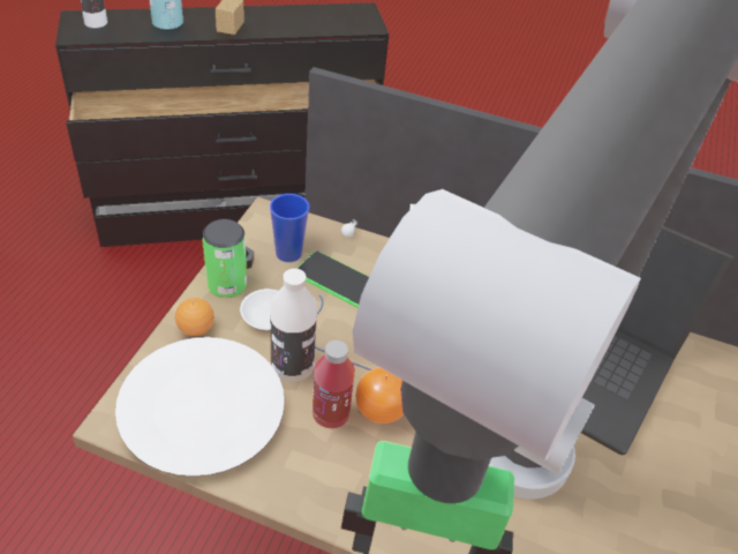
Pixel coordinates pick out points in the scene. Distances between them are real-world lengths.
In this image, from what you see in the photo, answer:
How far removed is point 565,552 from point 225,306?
0.629 m

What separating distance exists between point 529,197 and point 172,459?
2.500 ft

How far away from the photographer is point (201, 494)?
102.5 centimetres

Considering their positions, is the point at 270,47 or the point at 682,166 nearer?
the point at 682,166

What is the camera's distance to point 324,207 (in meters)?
1.768

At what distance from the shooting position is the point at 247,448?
1046mm

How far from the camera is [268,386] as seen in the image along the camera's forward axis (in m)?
1.124

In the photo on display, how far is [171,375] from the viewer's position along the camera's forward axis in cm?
113.2

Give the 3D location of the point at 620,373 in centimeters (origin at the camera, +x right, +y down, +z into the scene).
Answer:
(39.1, 15.0, 120.5)

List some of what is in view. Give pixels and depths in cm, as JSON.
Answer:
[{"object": "bottle", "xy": [333, 386], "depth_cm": 102.7}, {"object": "cup", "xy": [288, 227], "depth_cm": 126.3}, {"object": "phone", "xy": [334, 277], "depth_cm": 130.4}]

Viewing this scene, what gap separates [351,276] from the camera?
1309 mm

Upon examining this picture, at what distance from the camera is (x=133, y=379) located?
110.7cm

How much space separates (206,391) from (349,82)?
28.18 inches

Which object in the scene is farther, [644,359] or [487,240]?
[644,359]

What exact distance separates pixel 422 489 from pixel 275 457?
60.4cm

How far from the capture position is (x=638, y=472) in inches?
43.15

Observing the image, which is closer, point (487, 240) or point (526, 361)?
point (526, 361)

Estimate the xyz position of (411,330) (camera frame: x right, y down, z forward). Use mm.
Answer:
(21, 27, 381)
